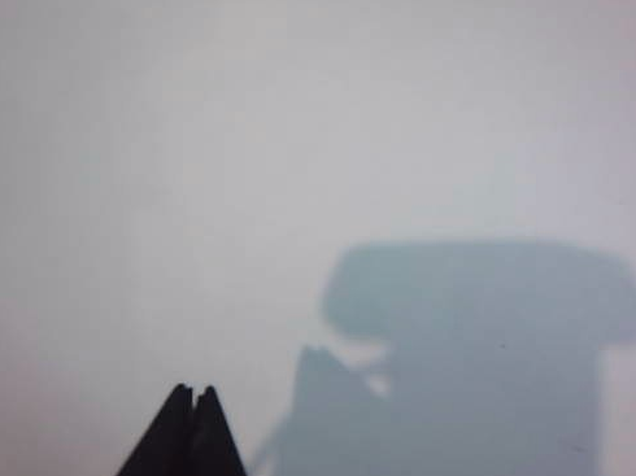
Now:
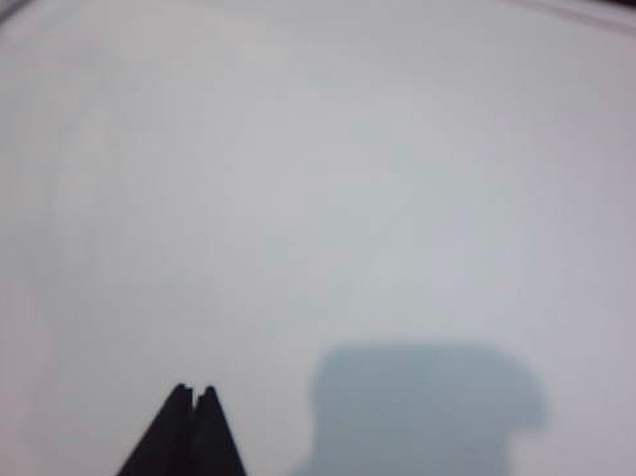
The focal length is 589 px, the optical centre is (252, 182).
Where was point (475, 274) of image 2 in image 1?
[583, 191]
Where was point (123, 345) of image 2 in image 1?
[101, 284]
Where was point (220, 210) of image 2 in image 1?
[224, 111]
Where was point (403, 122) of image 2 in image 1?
out of view
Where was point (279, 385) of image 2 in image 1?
[296, 342]
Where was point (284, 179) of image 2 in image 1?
[310, 67]
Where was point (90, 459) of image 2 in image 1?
[56, 427]
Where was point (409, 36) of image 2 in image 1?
out of view
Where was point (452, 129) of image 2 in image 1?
out of view
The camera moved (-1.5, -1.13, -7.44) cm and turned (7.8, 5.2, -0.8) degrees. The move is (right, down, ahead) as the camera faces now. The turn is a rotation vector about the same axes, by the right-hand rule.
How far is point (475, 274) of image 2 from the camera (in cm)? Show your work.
In image 1: (583, 191)
Lens distortion: small
With the camera's turn undone = (583, 191) rotated by (-7.8, -5.2, 0.8) degrees = (518, 274)
Disparity in x = 518 - 475 = 43 px
Pixels from centre = 518 - 252 = 266 px
Depth = (focal length × move right - pixels from centre × move ahead) / disparity = (589 × (-1.5) - 266 × (-7.44)) / 43 = (-883.5 - (-1979.04)) / 43 = 1095.54 / 43 = 25.5 cm
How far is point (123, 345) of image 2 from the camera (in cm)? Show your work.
In image 1: (101, 284)
Lens distortion: small
With the camera's turn undone = (101, 284) rotated by (-7.8, -5.2, 0.8) degrees = (34, 371)
Disparity in x = 34 - 123 = -89 px
Pixels from centre = 34 - 252 = -218 px
Depth = (focal length × move right - pixels from centre × move ahead) / disparity = (589 × (-1.5) - (-218) × (-7.44)) / (-89) = (-883.5 - 1621.92) / (-89) = -2505.42 / (-89) = 28.2 cm
